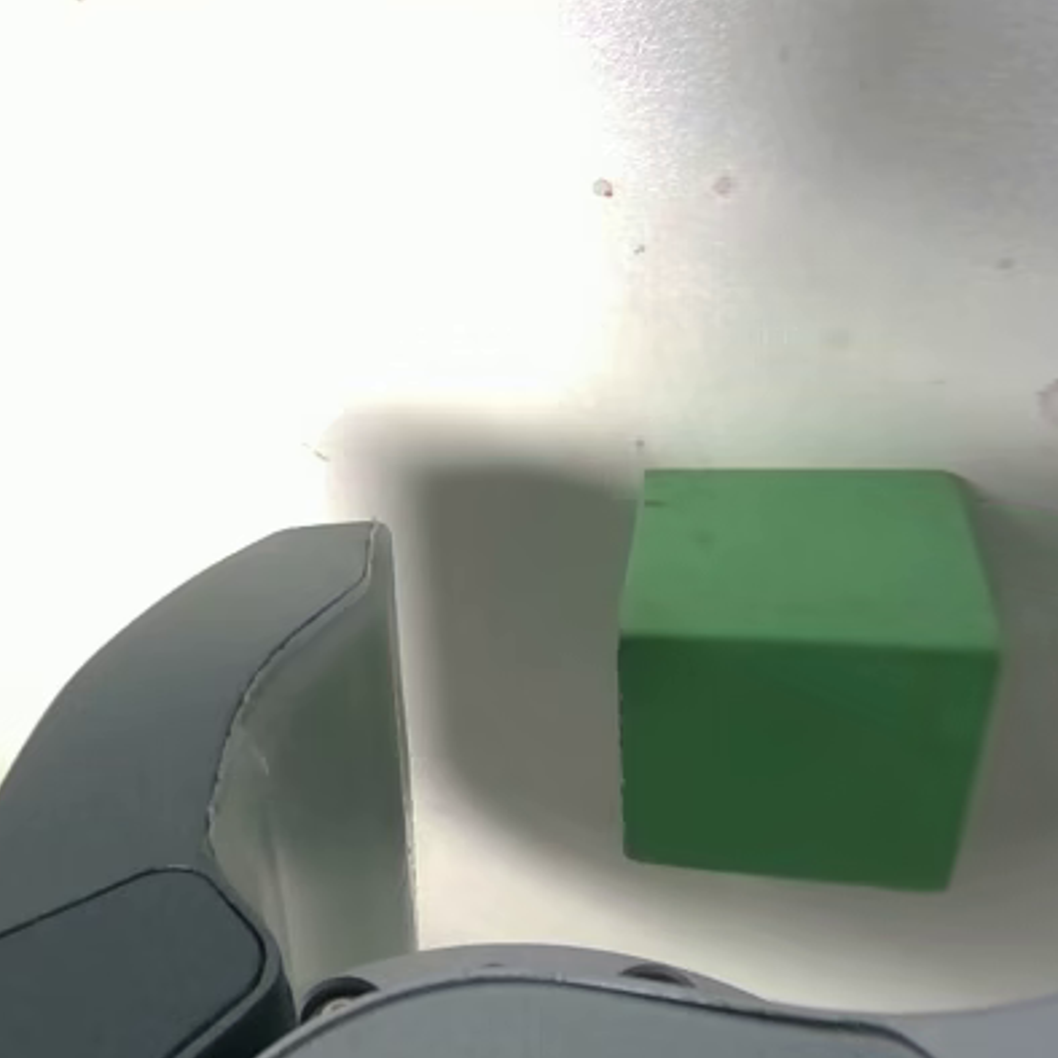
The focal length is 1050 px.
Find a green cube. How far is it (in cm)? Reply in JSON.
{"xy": [806, 616], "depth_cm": 11.7}
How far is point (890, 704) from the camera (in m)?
0.116
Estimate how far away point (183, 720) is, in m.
0.089
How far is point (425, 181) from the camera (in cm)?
13.6
